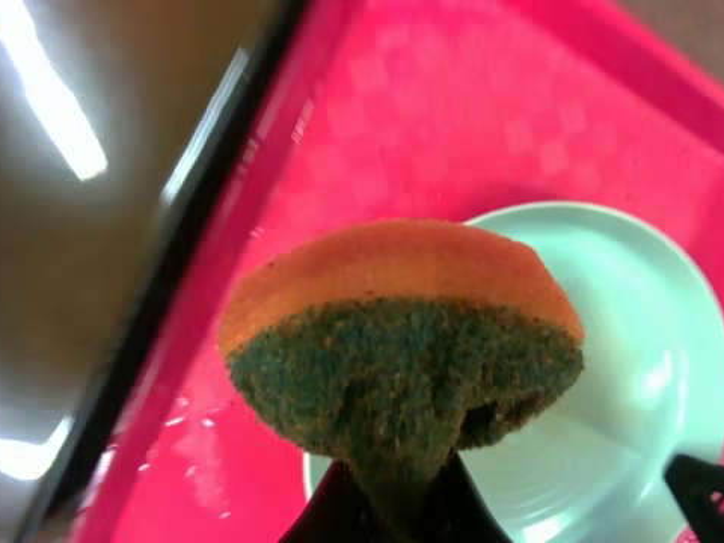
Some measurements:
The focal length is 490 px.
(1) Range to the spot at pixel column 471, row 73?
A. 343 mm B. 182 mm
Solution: B
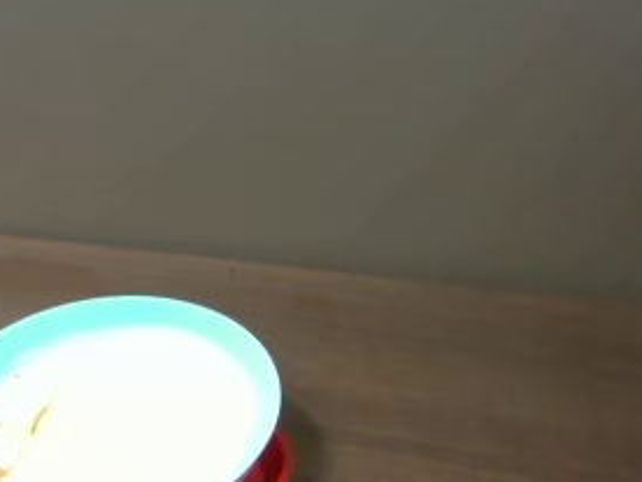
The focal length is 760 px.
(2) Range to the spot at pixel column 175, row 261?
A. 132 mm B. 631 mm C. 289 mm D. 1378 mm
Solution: B
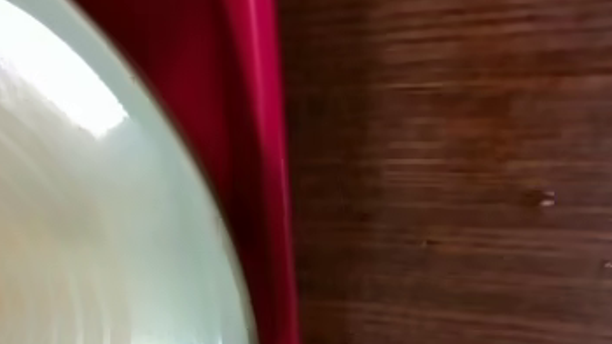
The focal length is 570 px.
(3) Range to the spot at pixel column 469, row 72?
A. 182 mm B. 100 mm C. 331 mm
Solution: B
